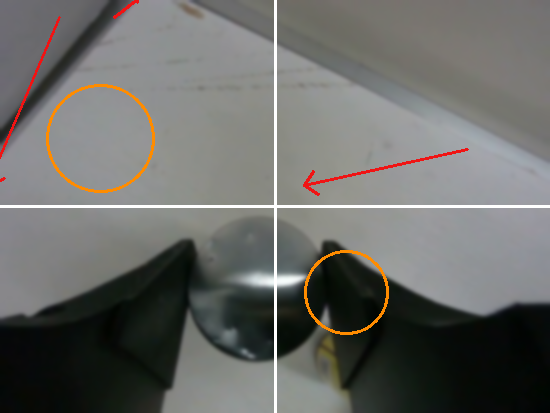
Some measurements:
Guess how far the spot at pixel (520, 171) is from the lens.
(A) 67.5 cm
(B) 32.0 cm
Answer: B
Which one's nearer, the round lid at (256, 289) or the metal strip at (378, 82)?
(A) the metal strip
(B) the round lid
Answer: B
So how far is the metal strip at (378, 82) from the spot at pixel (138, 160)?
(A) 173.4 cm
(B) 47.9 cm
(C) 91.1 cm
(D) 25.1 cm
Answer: D
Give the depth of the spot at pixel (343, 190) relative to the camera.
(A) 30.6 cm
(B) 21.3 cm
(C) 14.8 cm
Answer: A
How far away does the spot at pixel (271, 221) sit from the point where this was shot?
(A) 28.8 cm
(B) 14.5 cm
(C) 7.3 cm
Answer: B
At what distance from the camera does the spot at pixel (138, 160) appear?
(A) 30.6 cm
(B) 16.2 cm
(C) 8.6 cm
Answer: A
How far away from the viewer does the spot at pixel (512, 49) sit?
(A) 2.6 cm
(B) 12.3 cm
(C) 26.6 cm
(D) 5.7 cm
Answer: C
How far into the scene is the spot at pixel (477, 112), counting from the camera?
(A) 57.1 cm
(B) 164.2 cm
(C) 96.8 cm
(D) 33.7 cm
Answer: D
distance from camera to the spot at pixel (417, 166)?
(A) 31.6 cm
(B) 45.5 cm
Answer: A
